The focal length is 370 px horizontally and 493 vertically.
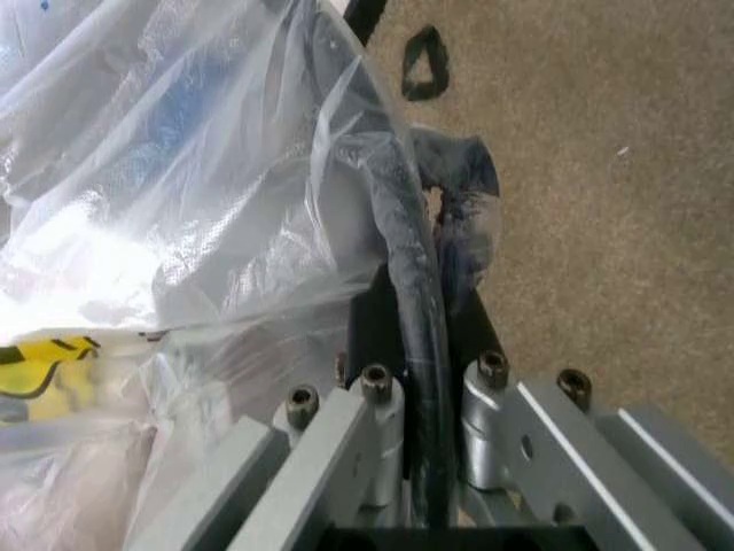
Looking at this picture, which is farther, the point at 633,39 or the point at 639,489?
the point at 633,39

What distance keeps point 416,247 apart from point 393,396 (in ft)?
0.104

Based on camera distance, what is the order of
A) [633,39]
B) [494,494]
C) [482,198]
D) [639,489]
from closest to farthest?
1. [639,489]
2. [494,494]
3. [482,198]
4. [633,39]

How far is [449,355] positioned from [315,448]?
0.044 meters

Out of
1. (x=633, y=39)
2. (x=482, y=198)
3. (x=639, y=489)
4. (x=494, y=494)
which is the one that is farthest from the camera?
(x=633, y=39)

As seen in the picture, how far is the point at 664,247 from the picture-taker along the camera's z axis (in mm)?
305

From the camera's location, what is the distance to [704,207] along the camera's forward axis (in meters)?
0.289

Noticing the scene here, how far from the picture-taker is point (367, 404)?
7.9 cm

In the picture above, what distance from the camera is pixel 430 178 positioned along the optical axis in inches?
4.71

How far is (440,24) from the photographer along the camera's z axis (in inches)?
16.56

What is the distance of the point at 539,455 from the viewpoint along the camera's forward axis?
0.241 ft

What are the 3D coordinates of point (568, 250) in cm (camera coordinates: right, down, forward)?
(19.5, -1.9, 34.9)

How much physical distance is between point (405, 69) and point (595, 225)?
25.0cm

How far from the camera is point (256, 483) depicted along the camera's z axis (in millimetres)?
71

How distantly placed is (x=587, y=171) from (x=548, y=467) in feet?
1.094

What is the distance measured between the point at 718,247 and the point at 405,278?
32.2 centimetres

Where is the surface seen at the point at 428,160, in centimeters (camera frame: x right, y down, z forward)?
(2.1, -2.9, 12.1)

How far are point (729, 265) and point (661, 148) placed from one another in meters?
0.084

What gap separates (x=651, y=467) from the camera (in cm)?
6.7

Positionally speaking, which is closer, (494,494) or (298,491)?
(298,491)

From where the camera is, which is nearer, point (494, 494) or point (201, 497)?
point (201, 497)

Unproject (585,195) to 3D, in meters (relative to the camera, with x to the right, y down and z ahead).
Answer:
(0.206, -0.057, 0.340)

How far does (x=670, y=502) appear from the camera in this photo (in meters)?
0.064
